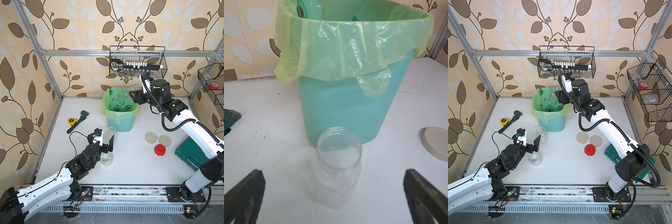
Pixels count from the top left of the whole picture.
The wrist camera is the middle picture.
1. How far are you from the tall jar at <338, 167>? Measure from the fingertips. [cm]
9.1 centimetres.
